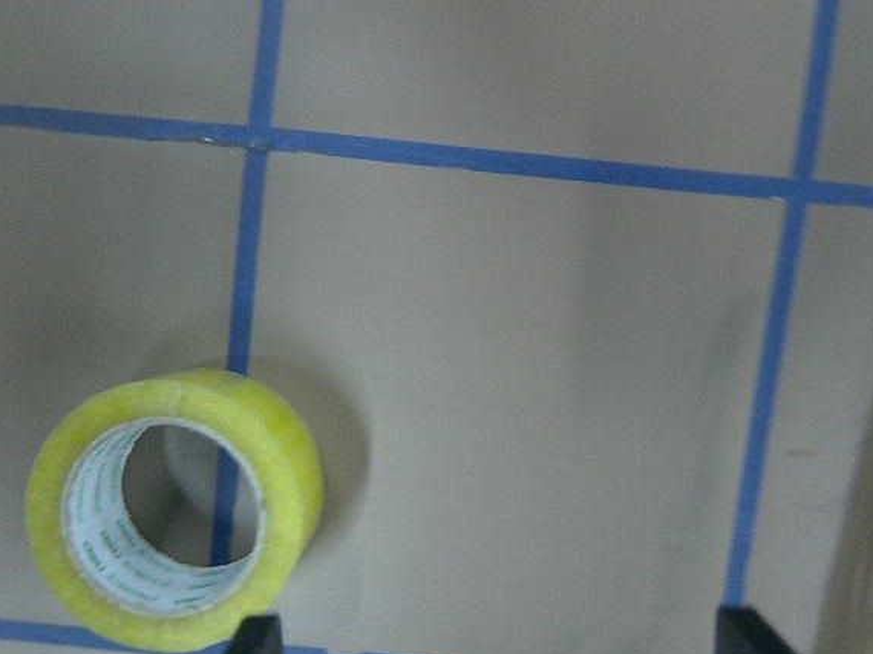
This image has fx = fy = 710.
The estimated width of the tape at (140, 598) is 11.8 cm.
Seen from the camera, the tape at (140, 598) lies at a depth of 29.7 cm.
